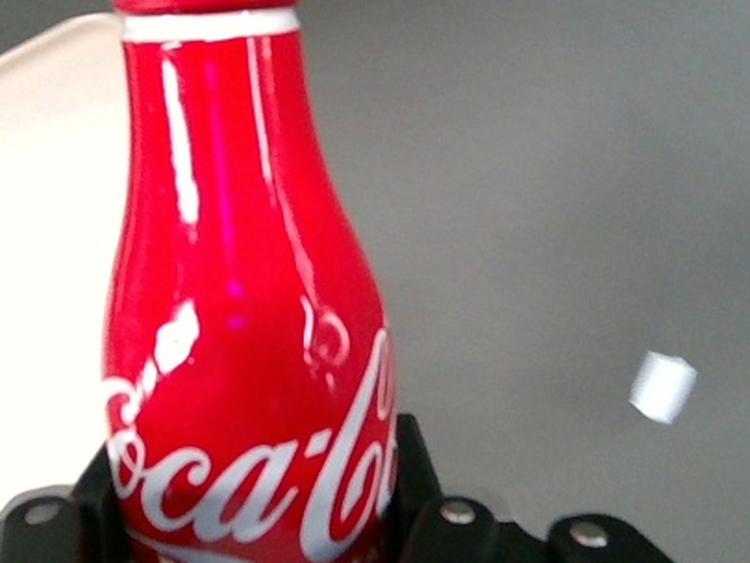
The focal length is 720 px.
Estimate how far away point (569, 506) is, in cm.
35.2
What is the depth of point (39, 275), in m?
0.377
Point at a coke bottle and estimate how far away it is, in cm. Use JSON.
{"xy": [249, 378], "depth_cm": 10.4}
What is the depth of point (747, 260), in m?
0.327
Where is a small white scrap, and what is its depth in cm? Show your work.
Pixel: (663, 382)
Endpoints: (650, 419), (674, 358)
Apparent span = √((674 − 650)² + (419 − 358)²) = 66 px
Real span ≈ 3.2 cm
Distance = focal length × real span ÷ apparent span = 720 × 3.2 ÷ 66 = 34.9 cm
